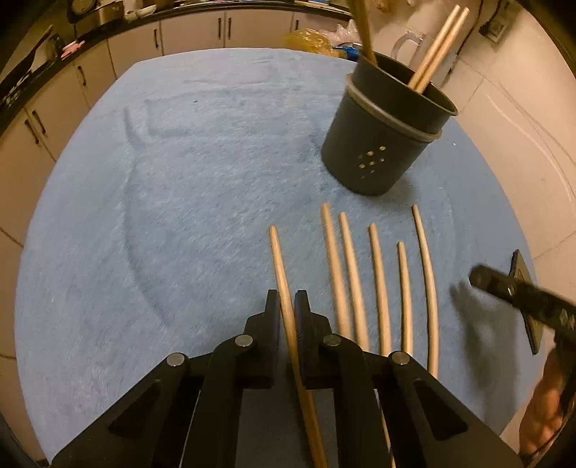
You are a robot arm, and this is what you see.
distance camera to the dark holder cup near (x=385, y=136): 119 mm
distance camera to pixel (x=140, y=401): 43 mm
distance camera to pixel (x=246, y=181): 163 mm
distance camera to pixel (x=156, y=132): 175 mm
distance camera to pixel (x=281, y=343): 119 mm
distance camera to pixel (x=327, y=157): 170 mm
